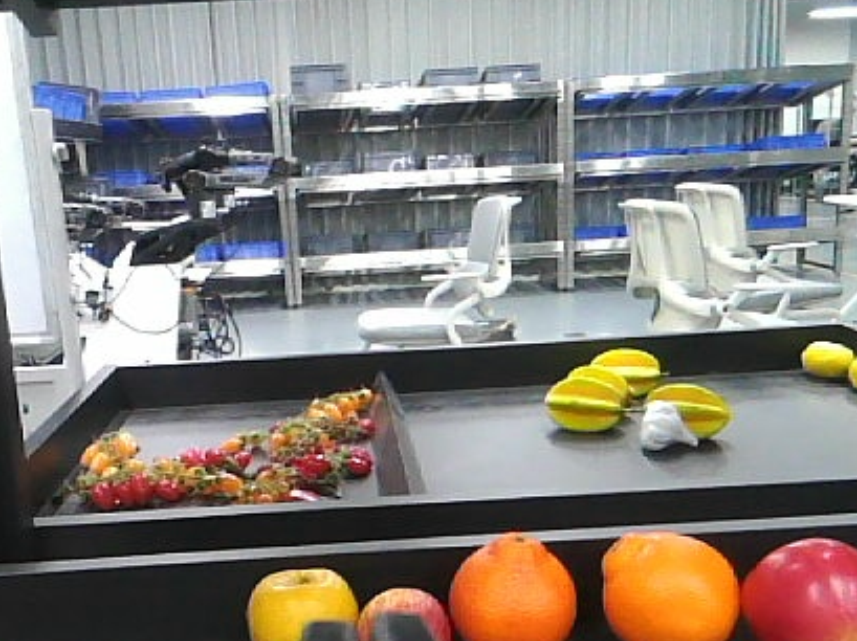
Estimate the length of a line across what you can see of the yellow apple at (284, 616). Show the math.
Real span: about 7.7 cm
Opposite edges: (252, 639), (341, 577)
Span in pixels = sqrt((341 - 252)^2 + (639 - 577)^2) = 108 px
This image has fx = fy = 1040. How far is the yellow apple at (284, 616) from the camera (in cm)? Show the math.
Distance from the camera = focal length * real span / span in pixels = 1040 * 7.7 / 108 = 74.1 cm
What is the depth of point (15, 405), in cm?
84.5
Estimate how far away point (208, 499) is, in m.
1.136
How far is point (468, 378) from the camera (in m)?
1.551
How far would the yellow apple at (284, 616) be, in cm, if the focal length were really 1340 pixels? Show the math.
Distance from the camera = focal length * real span / span in pixels = 1340 * 7.7 / 108 = 95.5 cm
